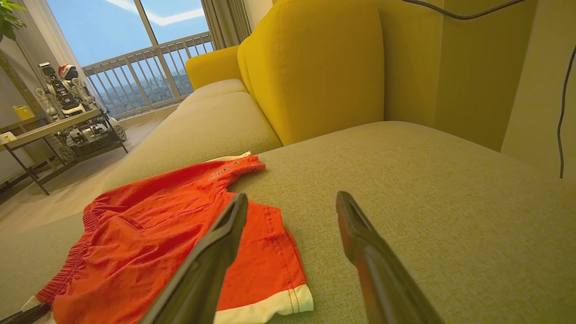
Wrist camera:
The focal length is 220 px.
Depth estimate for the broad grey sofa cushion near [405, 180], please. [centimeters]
27.8 centimeters

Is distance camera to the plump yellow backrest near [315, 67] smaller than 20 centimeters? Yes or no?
no

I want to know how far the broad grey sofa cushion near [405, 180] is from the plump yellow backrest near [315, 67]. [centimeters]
34.0 centimeters

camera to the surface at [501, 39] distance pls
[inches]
15.6 inches

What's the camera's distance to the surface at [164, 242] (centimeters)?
23.2 centimeters

